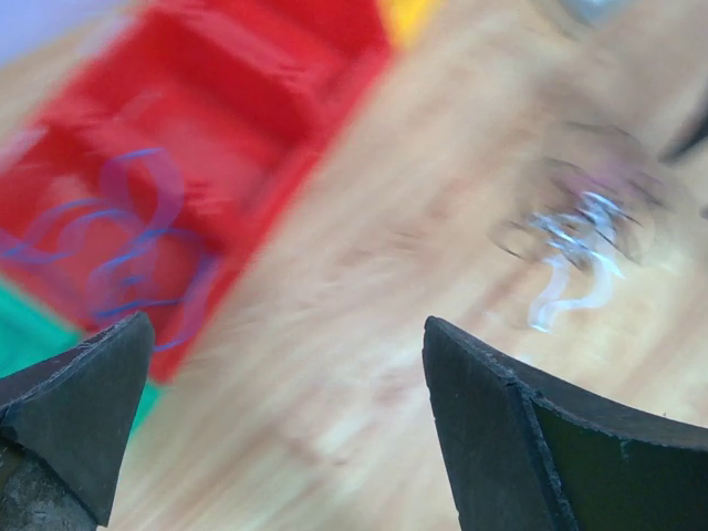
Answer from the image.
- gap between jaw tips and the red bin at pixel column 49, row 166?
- About 28.4 centimeters.
